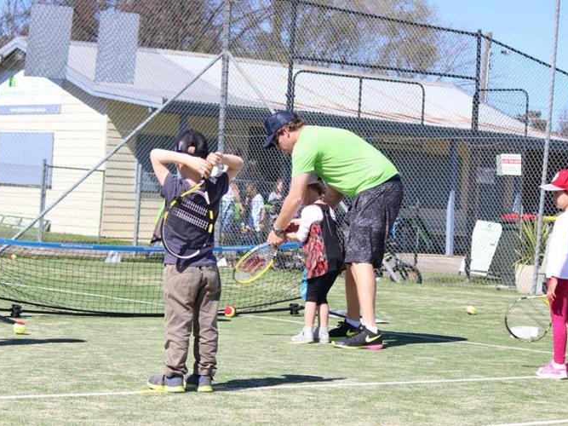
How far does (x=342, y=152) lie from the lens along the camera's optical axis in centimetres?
908

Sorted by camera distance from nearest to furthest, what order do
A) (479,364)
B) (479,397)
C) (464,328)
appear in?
1. (479,397)
2. (479,364)
3. (464,328)

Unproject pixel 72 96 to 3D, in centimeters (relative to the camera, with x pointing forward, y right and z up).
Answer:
(2504, -459, 253)

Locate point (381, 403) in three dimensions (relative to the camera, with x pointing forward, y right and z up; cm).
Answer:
(670, 56, -110)

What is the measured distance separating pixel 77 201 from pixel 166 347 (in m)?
17.7

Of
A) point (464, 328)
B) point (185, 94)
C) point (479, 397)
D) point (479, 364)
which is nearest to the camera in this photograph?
point (479, 397)

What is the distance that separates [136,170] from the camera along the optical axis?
23.9m

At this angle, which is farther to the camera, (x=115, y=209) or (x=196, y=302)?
(x=115, y=209)

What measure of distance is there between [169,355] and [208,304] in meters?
0.38

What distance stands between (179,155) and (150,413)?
1.58 m

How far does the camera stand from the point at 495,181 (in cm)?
2649

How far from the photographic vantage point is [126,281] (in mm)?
16023

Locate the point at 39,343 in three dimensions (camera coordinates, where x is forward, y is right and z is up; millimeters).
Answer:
(9080, -1928, -1031)

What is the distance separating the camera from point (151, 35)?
34987 millimetres

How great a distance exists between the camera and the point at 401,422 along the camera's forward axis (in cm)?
615

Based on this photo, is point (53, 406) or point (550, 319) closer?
point (53, 406)

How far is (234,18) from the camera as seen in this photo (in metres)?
33.1

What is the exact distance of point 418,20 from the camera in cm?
4250

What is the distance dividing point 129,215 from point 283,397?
17206 millimetres

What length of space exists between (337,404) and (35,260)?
12482mm

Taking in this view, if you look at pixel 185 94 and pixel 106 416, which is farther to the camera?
pixel 185 94

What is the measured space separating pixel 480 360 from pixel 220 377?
247 centimetres

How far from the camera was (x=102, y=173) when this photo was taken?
2358cm
